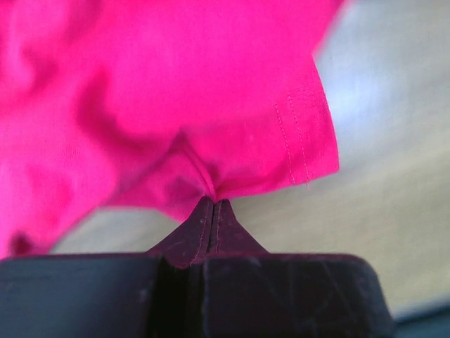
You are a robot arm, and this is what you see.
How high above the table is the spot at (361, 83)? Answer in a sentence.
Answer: Its height is 0 centimeters.
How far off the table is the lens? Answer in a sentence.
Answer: The camera is at 14 centimeters.
